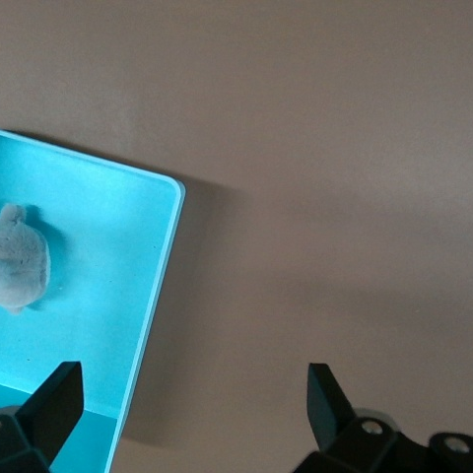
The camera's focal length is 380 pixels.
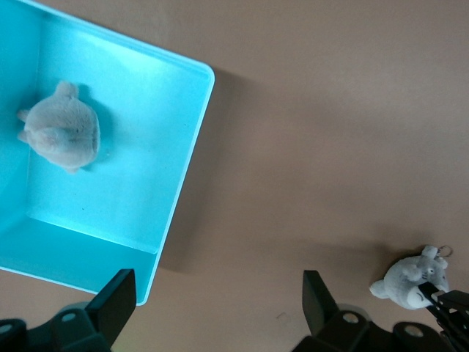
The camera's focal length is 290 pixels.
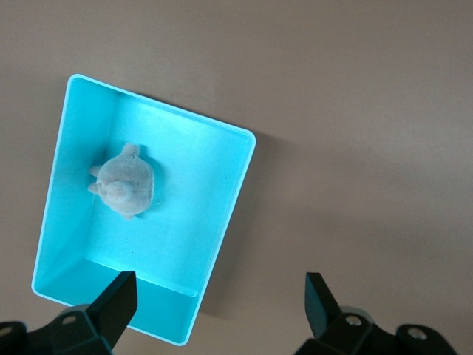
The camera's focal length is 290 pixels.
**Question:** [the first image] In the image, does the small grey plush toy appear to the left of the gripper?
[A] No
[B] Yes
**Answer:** [B] Yes

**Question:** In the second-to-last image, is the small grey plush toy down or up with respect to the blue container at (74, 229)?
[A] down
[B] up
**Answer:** [B] up

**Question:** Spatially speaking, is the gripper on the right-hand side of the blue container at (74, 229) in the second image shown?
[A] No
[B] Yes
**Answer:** [B] Yes

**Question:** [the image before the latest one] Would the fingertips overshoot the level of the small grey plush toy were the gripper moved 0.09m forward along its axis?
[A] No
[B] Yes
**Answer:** [A] No

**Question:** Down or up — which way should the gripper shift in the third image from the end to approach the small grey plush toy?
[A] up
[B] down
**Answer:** [A] up

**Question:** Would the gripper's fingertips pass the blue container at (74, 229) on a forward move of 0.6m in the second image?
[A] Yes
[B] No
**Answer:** [A] Yes

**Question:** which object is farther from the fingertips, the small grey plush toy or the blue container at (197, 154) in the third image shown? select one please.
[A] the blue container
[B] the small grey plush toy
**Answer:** [A] the blue container

